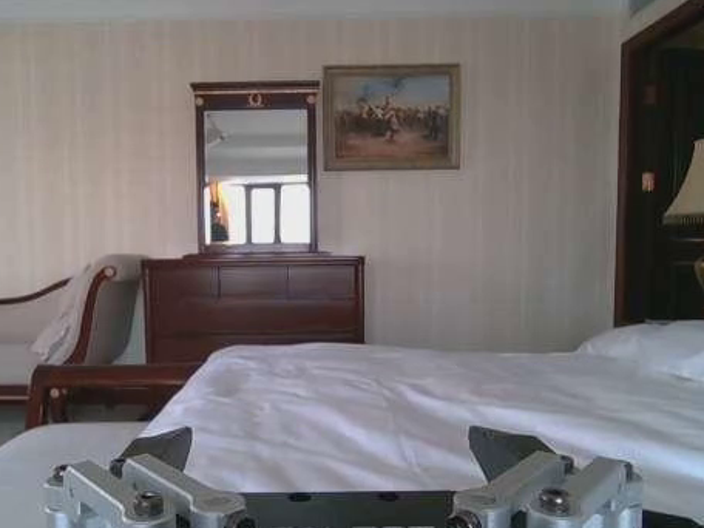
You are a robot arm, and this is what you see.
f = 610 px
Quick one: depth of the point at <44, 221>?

About 3.50 m from the camera.

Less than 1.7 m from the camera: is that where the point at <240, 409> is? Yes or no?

yes

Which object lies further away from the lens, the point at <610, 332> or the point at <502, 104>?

It would be the point at <502, 104>.

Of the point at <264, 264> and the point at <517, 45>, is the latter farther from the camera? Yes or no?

yes

